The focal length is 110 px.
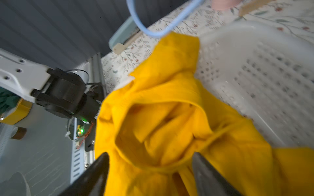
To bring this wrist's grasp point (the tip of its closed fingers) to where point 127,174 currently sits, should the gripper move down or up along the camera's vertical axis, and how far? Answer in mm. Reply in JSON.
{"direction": "down", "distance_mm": 28}

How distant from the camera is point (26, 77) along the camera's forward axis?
194mm

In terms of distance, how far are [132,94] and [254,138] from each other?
0.161 meters

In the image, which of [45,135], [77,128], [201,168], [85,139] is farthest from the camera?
[45,135]

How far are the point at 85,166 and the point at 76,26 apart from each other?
0.457m

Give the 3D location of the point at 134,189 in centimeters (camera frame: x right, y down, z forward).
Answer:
(-1.8, 8.9, 11.2)

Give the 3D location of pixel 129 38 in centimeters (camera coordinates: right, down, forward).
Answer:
(-9.2, -21.9, 44.2)

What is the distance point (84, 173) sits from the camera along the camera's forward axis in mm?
70

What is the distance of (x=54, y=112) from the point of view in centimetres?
22.7

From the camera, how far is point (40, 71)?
206 mm

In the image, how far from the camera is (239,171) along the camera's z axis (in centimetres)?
12.0

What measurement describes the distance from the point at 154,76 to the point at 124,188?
12.2cm

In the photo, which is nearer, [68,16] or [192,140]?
[192,140]

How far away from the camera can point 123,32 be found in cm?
41.3

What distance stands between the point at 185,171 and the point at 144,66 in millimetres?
139

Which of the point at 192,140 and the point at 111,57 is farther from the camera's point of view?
the point at 111,57

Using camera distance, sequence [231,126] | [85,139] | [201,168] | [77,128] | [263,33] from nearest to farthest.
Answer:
[201,168] < [231,126] < [263,33] < [85,139] < [77,128]

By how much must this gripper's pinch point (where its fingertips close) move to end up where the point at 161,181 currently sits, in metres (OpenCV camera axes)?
(0.010, 0.041, 0.032)

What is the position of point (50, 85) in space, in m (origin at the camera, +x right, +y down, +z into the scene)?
(-0.199, -0.019, 0.215)

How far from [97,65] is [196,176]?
0.484 metres

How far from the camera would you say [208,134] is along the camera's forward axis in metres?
0.136

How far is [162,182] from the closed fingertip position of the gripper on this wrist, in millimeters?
54

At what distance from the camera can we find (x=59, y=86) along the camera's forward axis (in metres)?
0.219

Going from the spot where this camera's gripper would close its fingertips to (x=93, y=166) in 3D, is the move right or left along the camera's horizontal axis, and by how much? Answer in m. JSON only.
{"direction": "left", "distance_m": 0.042}

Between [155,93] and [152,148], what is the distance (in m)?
0.068

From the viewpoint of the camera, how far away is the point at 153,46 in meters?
0.393

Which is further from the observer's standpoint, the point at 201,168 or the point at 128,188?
the point at 128,188
